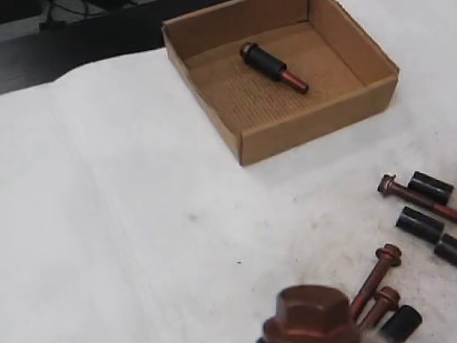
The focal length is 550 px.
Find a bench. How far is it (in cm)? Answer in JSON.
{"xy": [110, 260], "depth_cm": 39.9}
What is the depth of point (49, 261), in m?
0.396
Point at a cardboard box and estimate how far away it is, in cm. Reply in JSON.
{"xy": [320, 119], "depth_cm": 45.7}
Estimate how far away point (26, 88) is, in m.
0.492
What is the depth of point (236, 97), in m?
0.500
